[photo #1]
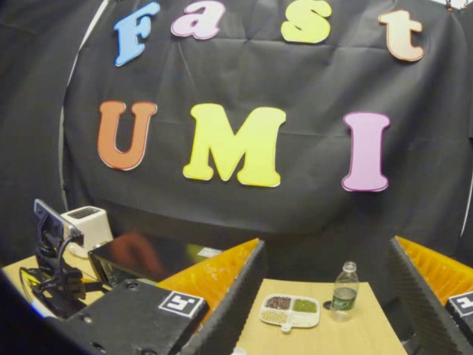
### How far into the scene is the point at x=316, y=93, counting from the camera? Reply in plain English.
75 cm, roughly.

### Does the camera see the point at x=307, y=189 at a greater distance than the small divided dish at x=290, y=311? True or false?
true

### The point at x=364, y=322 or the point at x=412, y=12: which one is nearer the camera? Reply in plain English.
the point at x=364, y=322

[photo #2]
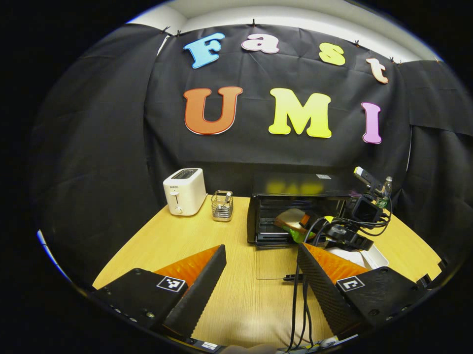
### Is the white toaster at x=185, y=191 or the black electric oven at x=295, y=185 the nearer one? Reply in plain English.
Pretty sure it's the black electric oven.

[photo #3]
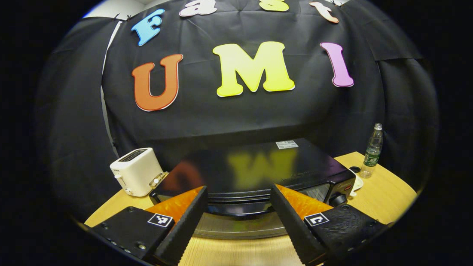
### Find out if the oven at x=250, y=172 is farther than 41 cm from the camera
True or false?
false

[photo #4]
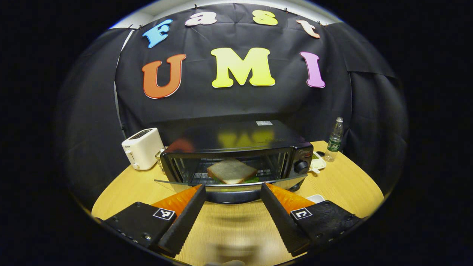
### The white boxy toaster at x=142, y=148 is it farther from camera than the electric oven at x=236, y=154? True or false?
true

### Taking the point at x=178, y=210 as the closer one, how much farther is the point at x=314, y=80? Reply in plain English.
Estimated 51 cm.

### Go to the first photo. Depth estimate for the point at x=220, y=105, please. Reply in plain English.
84 cm, roughly.

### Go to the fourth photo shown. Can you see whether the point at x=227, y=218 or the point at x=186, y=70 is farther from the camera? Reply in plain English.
Looks like the point at x=186, y=70.

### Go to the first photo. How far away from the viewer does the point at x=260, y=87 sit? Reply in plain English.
The depth is 79 cm.

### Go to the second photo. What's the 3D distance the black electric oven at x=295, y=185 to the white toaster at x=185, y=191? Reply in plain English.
Close to 39 cm.

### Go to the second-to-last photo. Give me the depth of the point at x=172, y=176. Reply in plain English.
Roughly 22 cm.

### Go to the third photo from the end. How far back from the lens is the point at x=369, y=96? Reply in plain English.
Estimated at 60 cm.

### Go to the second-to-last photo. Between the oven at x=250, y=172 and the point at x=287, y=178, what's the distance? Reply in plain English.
That's roughly 6 cm.

